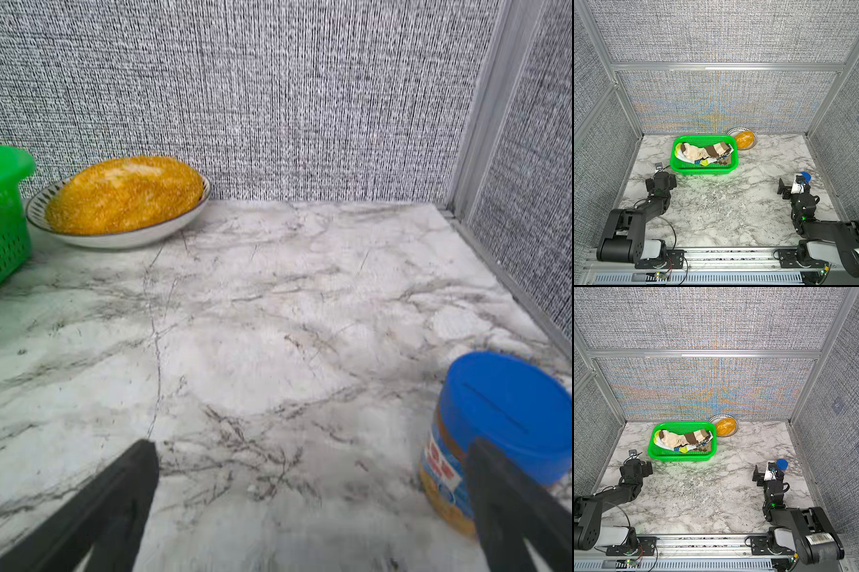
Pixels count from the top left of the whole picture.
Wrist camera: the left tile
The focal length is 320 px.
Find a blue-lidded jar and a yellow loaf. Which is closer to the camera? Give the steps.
Blue-lidded jar: at (509, 411), depth ≈ 15.2 cm
Yellow loaf: at (123, 196), depth ≈ 34.8 cm
Depths: 15.2 < 34.8
Closer to the camera: blue-lidded jar
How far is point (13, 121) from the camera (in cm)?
45.5
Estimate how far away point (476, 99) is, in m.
0.440
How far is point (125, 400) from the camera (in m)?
0.231
